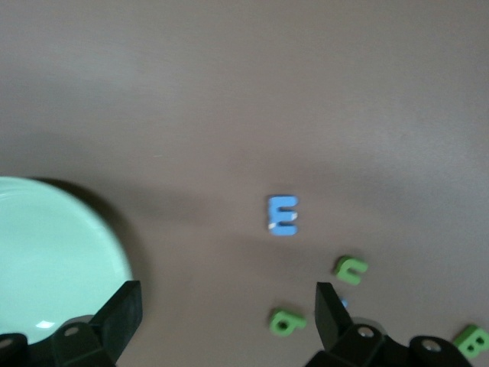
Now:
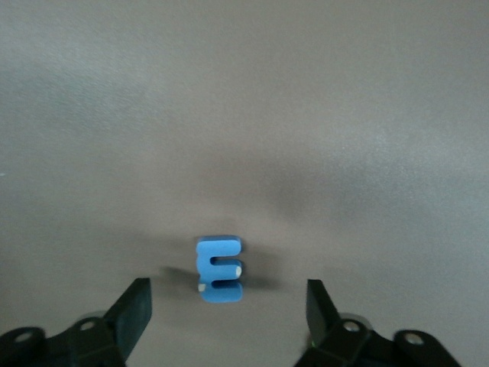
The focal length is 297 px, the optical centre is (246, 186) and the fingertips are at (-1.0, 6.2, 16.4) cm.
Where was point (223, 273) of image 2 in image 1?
[285, 216]
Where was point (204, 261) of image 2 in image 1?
[274, 209]
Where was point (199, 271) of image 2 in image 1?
[270, 215]
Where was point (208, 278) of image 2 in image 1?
[276, 220]
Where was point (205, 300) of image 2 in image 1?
[273, 234]
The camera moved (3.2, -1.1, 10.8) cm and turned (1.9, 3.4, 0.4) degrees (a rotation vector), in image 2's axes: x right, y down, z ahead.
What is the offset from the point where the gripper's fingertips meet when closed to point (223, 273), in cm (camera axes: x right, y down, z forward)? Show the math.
Same point in image 1: (285, 216)
Lens distortion: small
Without the rotation = (285, 216) rotated by (-1.9, -3.4, -0.4) degrees = (268, 226)
Disparity in y = 226 − 273 = -47 px
Pixels from centre = 226 − 186 = 40 px
Depth = (focal length × move down − pixels from centre × move ahead) / disparity = (297 × (-1.1) − 40 × 10.8) / (-47) = (-326.7 − 432) / (-47) = -758.7 / (-47) = 16.1 cm
Right of the camera = (x − centre x) × depth / focal length = (223 − 246) × 16.1 / 297 = -1.2 cm
Down from the camera = (y − centre y) × depth / focal length = (273 − 186) × 16.1 / 297 = 4.7 cm
From the fingertips = (right, down, depth) − fingertips = (-1.2, 4.7, 16.1) − (-1.0, 6.2, 16.4) = (-0.2, -1.5, -0.3) cm
If I closed now, would that point be between the fingertips? maybe
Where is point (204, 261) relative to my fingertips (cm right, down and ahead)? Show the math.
Same point in image 1: (274, 209)
Lens distortion: small
Without the rotation = (274, 209) rotated by (-1.9, -3.4, -0.4) degrees = (257, 219)
Disparity in x = 257 − 204 = 53 px
Pixels from centre = 257 − 246 = 11 px
Depth = (focal length × move right − pixels from centre × move ahead) / disparity = (297 × 3.2 − 11 × 10.8) / 53 = (950.4 − 118.8) / 53 = 831.6 / 53 = 15.7 cm
Right of the camera = (x − centre x) × depth / focal length = (204 − 246) × 15.7 / 297 = -2.2 cm
Down from the camera = (y − centre y) × depth / focal length = (261 − 186) × 15.7 / 297 = 4.0 cm
From the fingertips = (right, down, depth) − fingertips = (-2.2, 4.0, 15.7) − (-1.0, 6.2, 16.4) = (-1.2, -2.2, -0.7) cm
If I closed now, would that point be between the fingertips? no
